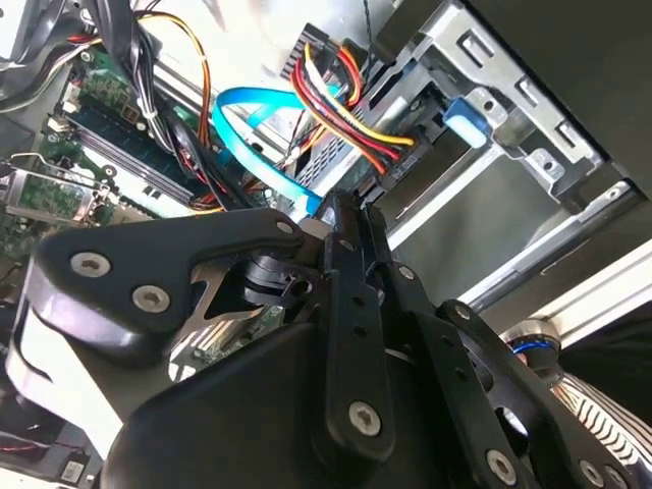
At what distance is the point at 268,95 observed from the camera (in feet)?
0.66

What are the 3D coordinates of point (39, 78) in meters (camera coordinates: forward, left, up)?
(0.274, 0.195, 0.112)

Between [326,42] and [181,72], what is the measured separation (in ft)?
0.56

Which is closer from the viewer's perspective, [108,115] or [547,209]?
[547,209]

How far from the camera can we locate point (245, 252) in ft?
0.32

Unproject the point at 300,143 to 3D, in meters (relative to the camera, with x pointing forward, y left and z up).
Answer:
(0.243, 0.014, 0.060)

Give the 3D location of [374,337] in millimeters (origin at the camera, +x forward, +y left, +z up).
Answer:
(82, -10, -19)

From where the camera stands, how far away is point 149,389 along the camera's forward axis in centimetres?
6.5

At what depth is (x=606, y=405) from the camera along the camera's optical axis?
658mm

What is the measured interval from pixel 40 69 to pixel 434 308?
30.5cm

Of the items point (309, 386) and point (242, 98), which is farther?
point (242, 98)

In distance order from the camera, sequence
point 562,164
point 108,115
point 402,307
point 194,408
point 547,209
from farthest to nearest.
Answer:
point 108,115 > point 547,209 > point 562,164 > point 402,307 > point 194,408

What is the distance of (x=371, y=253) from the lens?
0.439 feet

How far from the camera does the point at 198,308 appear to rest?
9.3cm

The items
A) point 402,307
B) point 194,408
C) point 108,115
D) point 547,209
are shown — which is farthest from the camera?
point 108,115

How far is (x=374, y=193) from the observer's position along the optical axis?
0.17 metres

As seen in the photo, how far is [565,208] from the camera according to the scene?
0.15 m

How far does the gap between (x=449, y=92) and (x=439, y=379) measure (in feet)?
0.34

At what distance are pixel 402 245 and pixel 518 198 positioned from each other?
97 mm

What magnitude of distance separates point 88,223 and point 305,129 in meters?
0.22

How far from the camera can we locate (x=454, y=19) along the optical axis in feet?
0.38

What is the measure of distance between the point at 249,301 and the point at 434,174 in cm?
9.6

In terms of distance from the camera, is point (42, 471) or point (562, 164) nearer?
point (562, 164)
